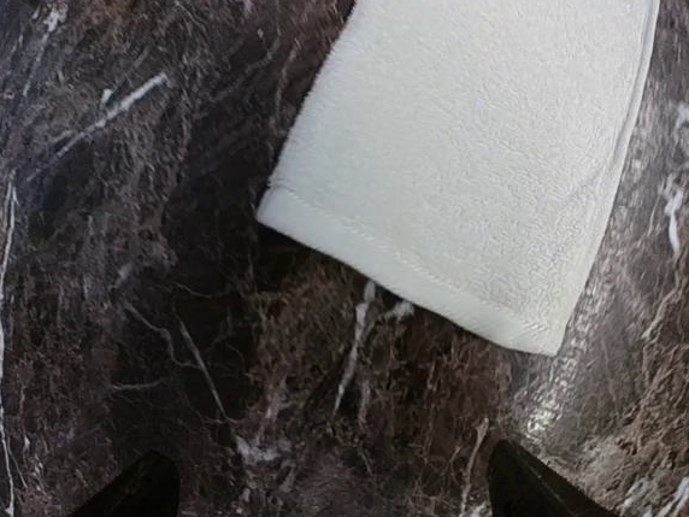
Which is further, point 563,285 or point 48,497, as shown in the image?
point 48,497

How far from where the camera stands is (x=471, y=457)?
140 mm

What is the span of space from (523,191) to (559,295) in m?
0.040

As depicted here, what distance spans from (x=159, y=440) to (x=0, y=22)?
14.38 inches

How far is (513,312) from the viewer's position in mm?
138

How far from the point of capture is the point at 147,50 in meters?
0.183

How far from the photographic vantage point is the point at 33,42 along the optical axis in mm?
211

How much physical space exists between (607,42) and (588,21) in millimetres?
12

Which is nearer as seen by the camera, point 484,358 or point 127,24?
point 484,358

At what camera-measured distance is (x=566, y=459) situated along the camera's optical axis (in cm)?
13.2

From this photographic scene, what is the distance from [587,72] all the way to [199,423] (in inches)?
8.66

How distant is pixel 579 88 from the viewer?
13.5 centimetres

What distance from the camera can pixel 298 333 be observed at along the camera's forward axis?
0.516 ft

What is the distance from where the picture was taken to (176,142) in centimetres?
17.4

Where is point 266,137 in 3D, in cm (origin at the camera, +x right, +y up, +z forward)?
(-3.2, 5.0, 16.4)

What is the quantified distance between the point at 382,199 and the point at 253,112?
0.071 metres

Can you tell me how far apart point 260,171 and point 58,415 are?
181 mm

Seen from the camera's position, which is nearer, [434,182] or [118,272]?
[434,182]

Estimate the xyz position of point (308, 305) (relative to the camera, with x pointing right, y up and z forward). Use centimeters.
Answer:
(-1.4, -1.8, 15.7)

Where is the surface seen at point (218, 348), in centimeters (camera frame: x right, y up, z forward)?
(-5.2, -3.8, 16.4)

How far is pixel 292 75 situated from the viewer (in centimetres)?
16.4
